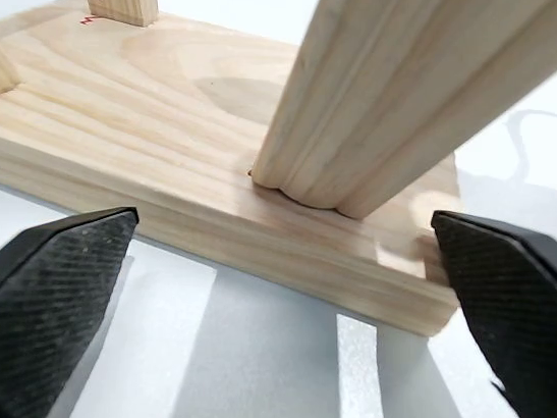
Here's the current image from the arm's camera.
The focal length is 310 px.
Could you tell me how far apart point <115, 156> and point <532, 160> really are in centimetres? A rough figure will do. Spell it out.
Twenty-three centimetres

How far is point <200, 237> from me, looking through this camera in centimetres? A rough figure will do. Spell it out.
Ten centimetres

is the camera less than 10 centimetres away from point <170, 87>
No

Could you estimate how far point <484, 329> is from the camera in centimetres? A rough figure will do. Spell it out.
Seven centimetres

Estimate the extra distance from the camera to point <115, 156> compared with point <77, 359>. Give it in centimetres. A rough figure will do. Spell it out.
Three centimetres

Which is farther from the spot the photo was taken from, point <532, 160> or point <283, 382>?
Point <532, 160>

